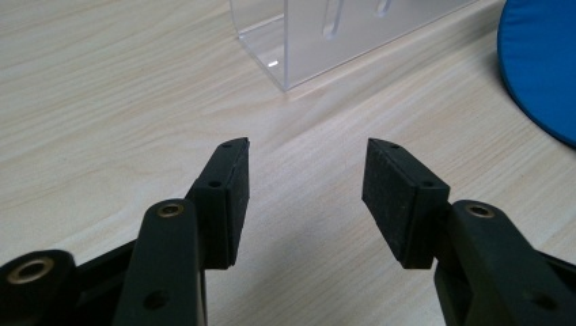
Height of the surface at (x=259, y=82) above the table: 0.000 metres.
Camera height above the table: 0.134 metres.
